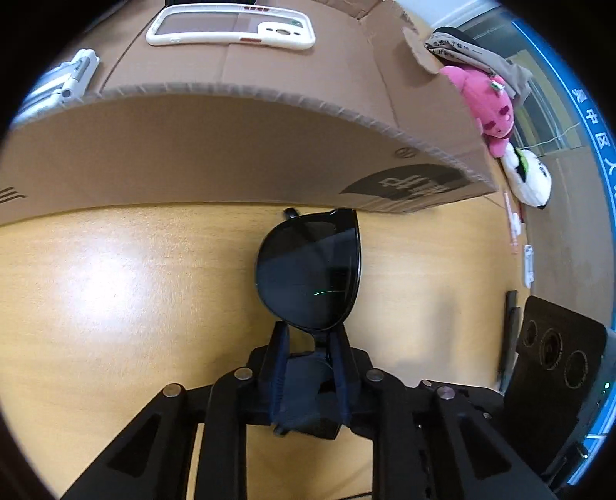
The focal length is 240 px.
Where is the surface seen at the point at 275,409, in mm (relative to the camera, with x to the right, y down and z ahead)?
(-11, 49, 69)

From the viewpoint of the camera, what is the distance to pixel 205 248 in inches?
4.49

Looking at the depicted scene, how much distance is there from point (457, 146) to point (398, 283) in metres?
0.119

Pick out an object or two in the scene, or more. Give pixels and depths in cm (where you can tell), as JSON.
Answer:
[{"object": "black strip", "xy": [508, 330], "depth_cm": 29.8}, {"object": "pink plush", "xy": [489, 103]}, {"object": "table", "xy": [115, 289], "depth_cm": 9.0}, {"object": "cardboard box", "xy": [230, 150], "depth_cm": 6.7}, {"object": "silver stand", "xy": [57, 89]}, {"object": "white phone case", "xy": [230, 28]}]

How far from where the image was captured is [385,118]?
0.591 ft

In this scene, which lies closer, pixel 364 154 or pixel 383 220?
pixel 364 154

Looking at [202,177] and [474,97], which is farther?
[474,97]

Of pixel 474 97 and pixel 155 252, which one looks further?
pixel 474 97

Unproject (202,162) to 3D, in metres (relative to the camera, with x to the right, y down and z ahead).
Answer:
(-0.037, -0.036, 0.071)

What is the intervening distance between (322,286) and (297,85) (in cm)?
15.0

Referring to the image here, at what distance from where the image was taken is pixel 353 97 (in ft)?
0.541

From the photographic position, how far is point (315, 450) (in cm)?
13.2

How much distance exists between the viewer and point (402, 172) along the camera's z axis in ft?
0.305

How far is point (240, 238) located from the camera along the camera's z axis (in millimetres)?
123

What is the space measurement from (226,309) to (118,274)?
63mm

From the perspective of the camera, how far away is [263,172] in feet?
0.289

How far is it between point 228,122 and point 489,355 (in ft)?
1.387

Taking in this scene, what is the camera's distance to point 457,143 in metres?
0.137
